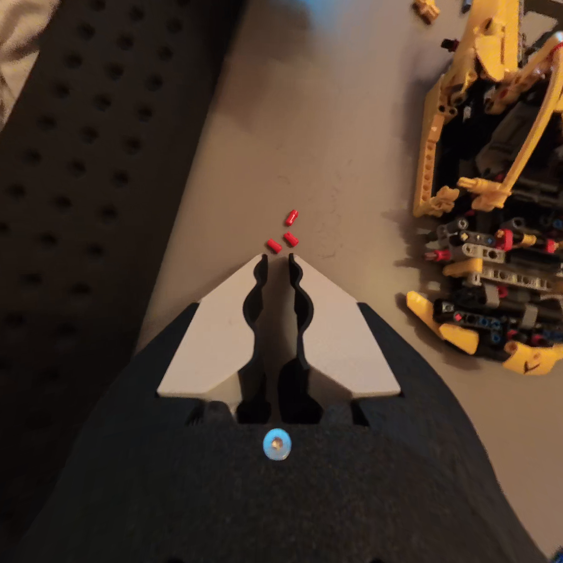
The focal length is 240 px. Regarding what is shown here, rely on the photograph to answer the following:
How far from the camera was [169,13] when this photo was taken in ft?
0.490

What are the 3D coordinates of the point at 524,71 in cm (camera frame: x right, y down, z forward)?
(13.5, -11.6, 13.1)

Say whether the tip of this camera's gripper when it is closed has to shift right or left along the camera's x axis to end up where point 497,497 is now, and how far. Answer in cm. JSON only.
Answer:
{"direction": "right", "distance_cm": 4.2}

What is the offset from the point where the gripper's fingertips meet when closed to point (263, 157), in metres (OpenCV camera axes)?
(-0.012, -0.071, 0.012)

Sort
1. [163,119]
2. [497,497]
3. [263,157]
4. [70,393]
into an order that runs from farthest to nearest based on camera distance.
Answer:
[263,157] > [163,119] > [70,393] > [497,497]

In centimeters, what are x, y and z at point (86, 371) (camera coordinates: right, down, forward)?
(-9.8, 4.6, 11.9)

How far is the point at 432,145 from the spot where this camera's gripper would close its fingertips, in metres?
0.138

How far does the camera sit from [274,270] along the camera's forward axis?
6.07 inches

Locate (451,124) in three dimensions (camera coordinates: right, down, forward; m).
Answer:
(0.126, -0.116, 0.175)

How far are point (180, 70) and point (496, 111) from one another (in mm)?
200

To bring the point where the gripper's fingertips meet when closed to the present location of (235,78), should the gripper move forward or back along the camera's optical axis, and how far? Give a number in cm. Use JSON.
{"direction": "forward", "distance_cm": 1.9}

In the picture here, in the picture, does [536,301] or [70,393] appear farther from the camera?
[536,301]

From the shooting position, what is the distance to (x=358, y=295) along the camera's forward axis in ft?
0.517

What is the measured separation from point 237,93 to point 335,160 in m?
0.085

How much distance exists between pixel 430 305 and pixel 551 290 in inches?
2.94

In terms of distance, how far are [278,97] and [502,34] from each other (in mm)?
137

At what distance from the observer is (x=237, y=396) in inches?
2.78

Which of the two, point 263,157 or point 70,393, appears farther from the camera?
point 263,157

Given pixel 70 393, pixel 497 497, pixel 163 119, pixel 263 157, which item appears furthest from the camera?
pixel 263 157

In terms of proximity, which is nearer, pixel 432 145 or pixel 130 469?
pixel 130 469

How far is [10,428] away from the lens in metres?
0.111

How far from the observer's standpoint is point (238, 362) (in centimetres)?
7.1

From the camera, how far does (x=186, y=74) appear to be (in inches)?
5.79

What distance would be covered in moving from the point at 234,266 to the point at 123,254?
0.200ft

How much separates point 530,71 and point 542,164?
0.165 feet

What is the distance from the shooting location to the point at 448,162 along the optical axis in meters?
0.172

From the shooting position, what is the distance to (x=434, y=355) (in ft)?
0.514
